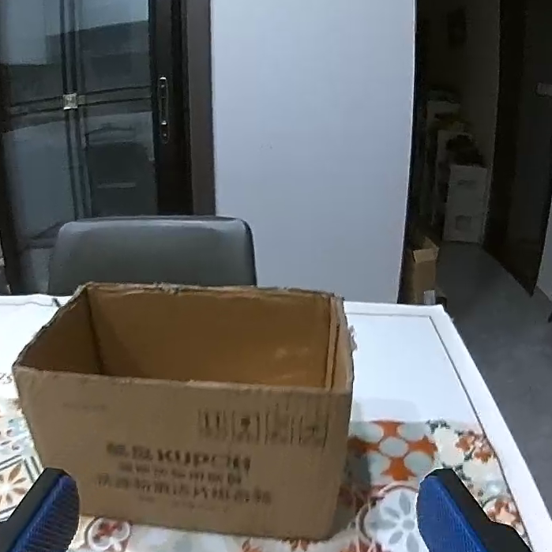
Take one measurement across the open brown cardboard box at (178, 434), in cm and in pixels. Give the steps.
Actual size ≈ 20.7 cm
Edges: (173, 529), (188, 285)
Size in the image = sqrt((188 - 173)^2 + (529 - 285)^2) = 244 px
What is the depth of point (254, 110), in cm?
131.7
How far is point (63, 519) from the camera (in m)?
0.107
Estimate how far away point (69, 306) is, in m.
0.400
